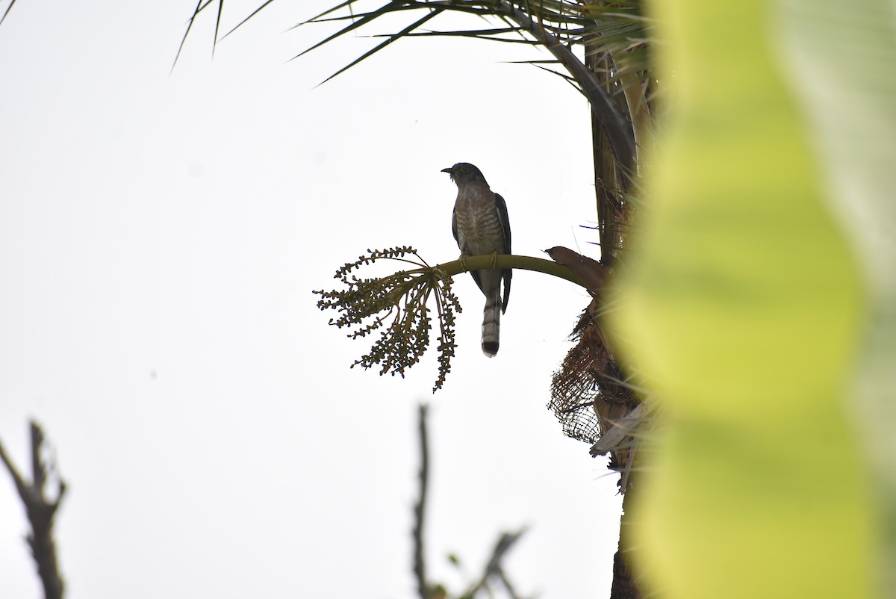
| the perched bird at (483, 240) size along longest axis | 32 cm |
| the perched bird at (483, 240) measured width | 9 cm |
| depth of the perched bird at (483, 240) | 206 cm |
